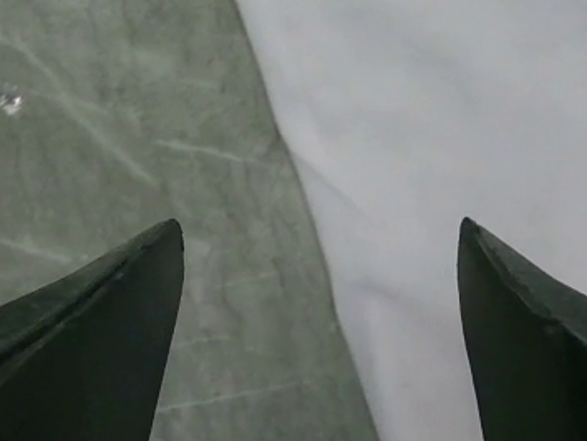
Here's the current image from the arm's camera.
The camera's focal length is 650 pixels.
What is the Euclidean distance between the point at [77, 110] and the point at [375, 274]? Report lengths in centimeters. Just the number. 12.0
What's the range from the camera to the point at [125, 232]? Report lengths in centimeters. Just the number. 23.5
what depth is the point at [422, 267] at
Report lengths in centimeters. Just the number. 24.3
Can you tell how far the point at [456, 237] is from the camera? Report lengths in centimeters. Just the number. 24.1
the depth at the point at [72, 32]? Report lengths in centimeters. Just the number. 22.1
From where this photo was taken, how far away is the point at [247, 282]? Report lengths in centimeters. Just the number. 24.0
